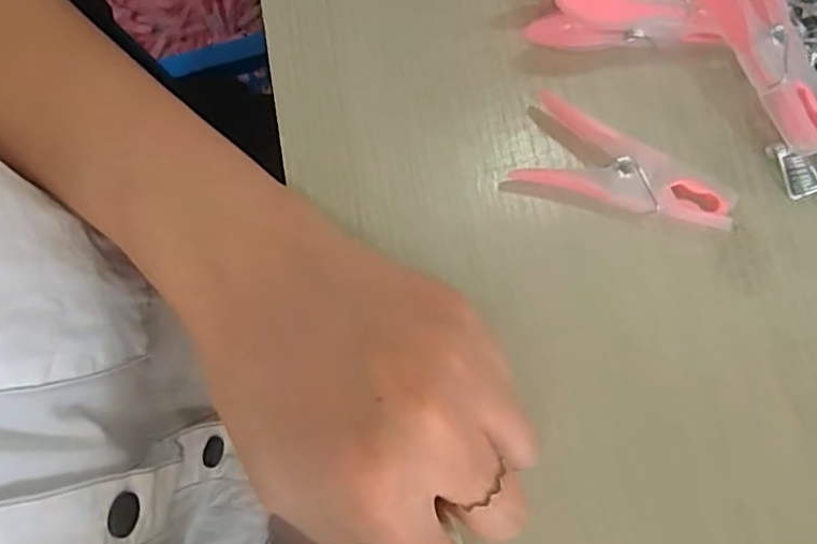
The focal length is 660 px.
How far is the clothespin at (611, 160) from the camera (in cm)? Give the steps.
Opposite edges: (508, 172), (733, 219)
Physical size ≈ 8.3 cm
Size in pixels = √((733 − 508)² + (219 − 172)²) = 230 px
Depth = focal length × physical size / size in pixels = 660 × 8.3 / 230 = 23.8 cm
